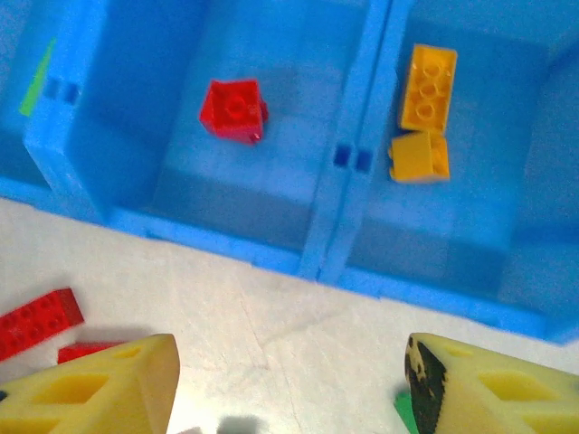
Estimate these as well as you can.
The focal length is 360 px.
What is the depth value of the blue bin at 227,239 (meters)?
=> Roughly 0.226 m
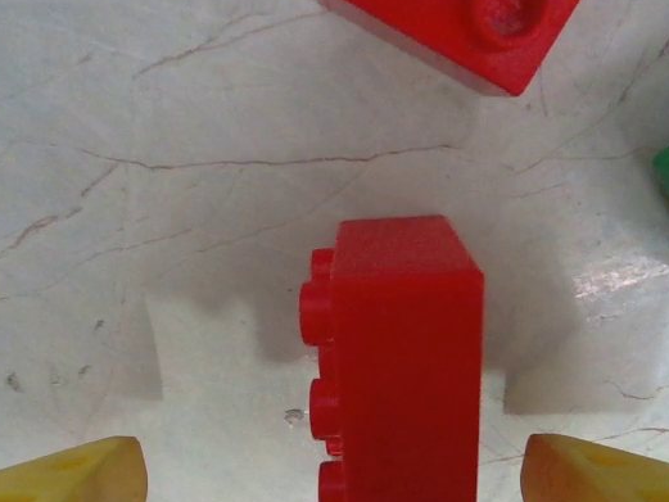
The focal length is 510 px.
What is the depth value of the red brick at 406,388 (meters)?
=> Roughly 0.063 m
